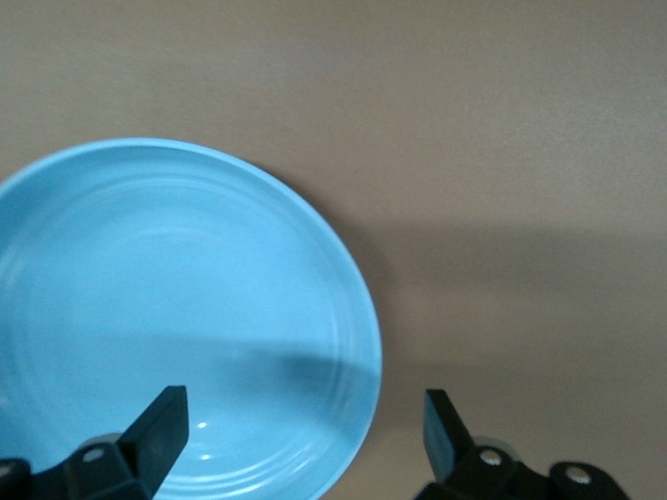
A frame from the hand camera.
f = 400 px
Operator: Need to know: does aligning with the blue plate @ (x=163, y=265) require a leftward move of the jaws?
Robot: Yes
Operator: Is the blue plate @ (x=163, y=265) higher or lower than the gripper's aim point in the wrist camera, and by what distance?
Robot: Up: 5.0 cm
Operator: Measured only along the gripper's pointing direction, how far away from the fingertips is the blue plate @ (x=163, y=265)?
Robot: 3.5 cm
